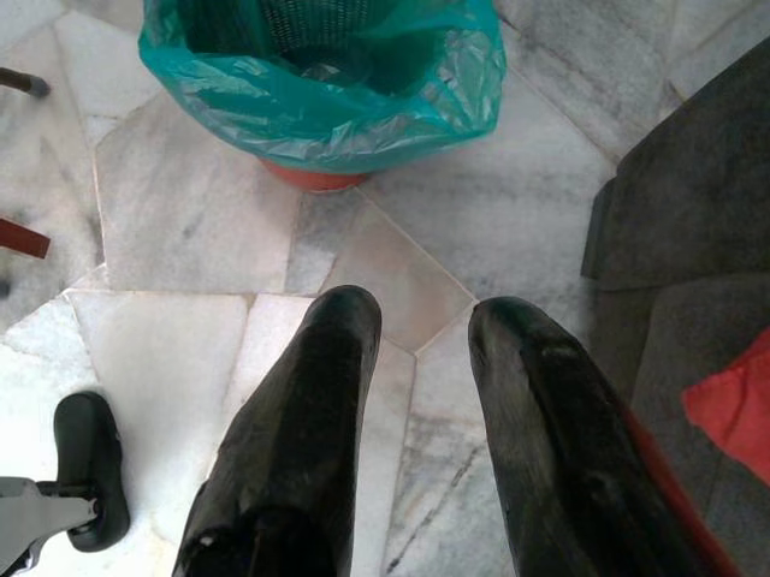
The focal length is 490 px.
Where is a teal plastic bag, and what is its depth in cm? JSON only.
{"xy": [375, 113], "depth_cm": 41.4}
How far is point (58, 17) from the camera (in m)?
0.653
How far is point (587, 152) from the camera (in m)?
0.709
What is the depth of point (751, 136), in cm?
40.1
